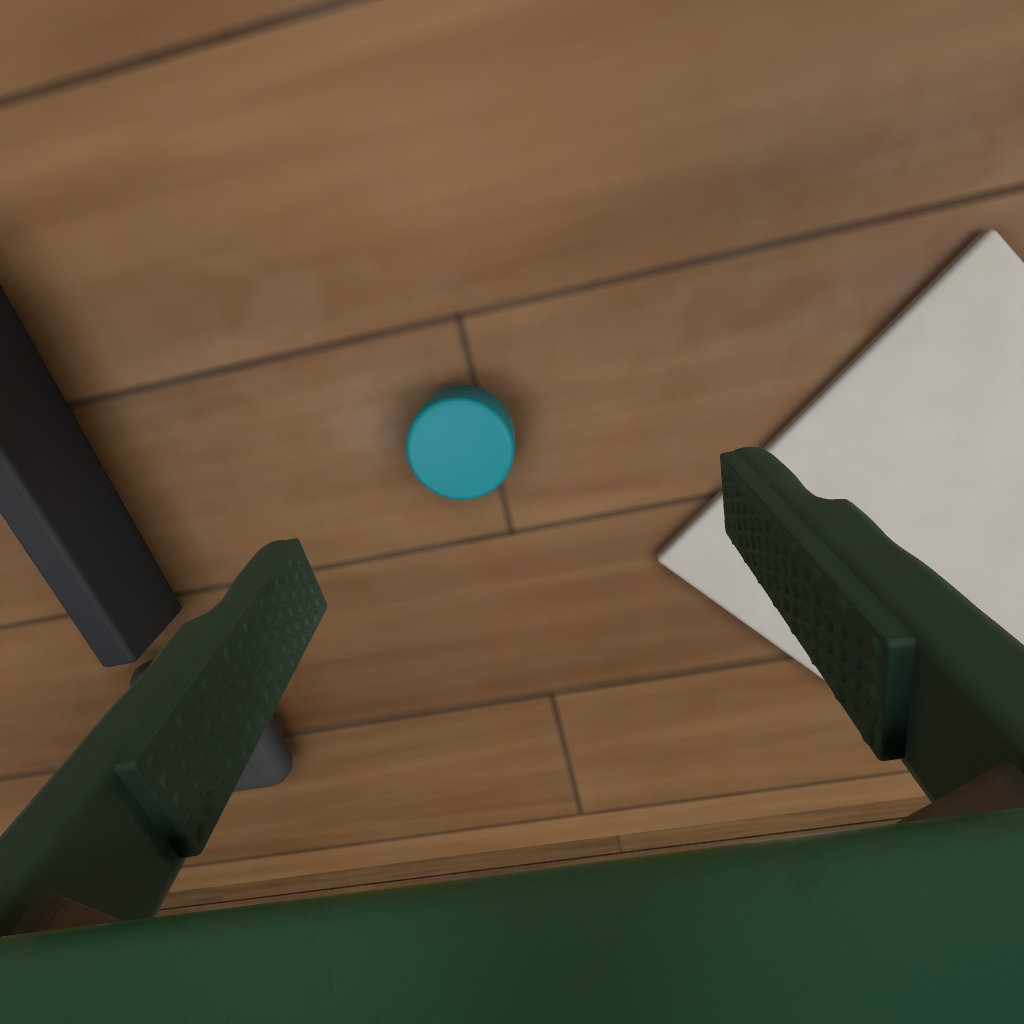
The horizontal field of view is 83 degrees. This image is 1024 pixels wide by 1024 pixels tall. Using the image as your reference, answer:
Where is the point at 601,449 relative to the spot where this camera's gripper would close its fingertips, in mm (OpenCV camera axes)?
(47, -39, 157)

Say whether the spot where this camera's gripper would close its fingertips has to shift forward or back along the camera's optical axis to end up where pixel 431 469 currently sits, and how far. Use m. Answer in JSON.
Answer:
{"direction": "forward", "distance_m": 0.133}

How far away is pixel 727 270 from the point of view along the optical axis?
0.265m

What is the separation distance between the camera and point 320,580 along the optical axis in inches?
13.44

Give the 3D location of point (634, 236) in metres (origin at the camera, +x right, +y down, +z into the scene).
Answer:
(0.055, -0.123, 0.259)

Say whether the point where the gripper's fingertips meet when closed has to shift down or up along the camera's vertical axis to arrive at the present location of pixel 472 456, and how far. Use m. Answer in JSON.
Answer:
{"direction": "up", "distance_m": 0.032}

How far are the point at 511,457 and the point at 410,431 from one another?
49 millimetres

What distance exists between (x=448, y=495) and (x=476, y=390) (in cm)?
5.3

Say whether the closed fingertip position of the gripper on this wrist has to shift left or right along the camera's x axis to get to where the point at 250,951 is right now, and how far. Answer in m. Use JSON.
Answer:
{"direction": "left", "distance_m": 0.019}

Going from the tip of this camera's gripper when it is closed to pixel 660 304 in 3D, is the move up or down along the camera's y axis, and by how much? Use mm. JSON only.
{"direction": "up", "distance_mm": 103}

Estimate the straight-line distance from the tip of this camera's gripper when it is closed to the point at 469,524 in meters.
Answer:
0.179

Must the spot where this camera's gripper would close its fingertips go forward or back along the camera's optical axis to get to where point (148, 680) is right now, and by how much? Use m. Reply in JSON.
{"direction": "back", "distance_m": 0.044}

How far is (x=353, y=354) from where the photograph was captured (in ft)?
0.930

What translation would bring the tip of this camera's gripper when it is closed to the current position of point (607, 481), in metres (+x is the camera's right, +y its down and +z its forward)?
(0.052, -0.022, 0.165)

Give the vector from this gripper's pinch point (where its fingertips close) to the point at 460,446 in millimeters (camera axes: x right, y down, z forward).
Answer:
(-24, -37, 128)

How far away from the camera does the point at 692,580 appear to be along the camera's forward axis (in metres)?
0.328

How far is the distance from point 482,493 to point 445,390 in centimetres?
5.3

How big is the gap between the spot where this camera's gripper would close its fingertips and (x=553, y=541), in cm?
18.3

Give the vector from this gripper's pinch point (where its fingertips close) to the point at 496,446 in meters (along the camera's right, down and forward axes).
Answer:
(-0.007, -0.037, 0.128)

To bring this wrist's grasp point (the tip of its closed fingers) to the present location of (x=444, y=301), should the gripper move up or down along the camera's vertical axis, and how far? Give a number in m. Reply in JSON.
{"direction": "up", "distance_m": 0.105}
